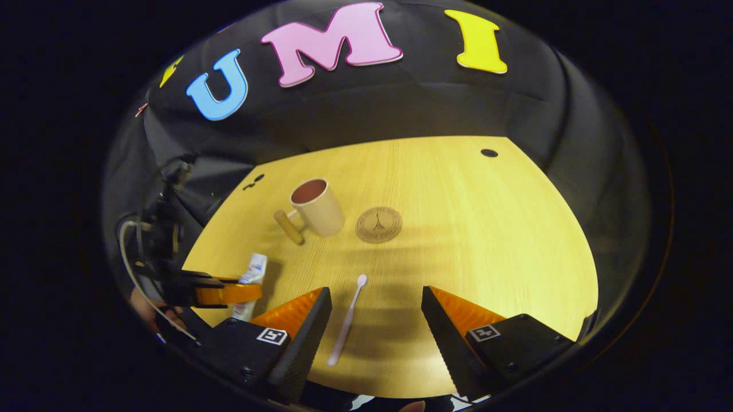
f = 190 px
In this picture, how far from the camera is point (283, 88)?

38.4 cm

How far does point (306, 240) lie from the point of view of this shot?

36.6 cm

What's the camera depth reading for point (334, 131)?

55.9 cm

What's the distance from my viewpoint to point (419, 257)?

27.7 cm

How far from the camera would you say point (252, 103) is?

41.3 cm

